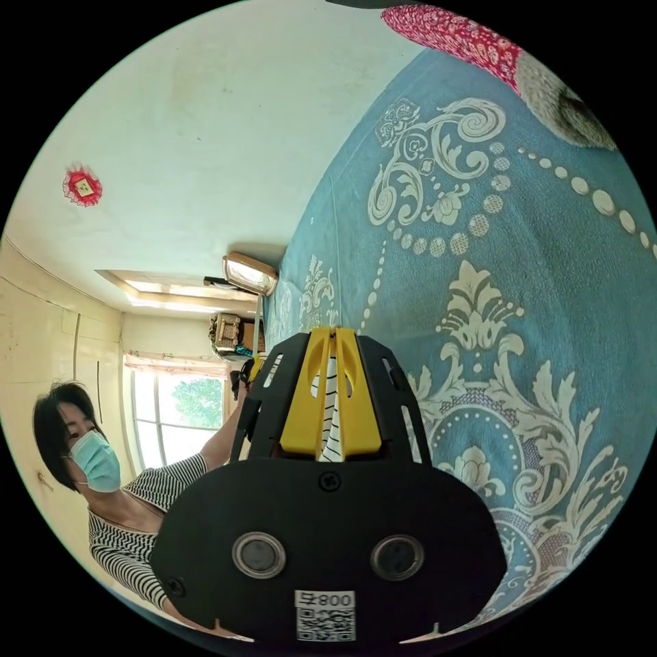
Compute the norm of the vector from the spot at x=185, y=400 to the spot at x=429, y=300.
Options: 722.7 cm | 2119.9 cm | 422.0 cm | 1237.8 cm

422.0 cm

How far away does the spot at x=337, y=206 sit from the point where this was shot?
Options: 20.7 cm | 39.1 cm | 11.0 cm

39.1 cm

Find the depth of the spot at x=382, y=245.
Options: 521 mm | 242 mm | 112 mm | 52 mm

242 mm

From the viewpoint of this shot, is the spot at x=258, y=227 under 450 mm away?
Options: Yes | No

No

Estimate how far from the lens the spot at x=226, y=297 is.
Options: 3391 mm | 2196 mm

2196 mm

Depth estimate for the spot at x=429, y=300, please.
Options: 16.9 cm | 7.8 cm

16.9 cm

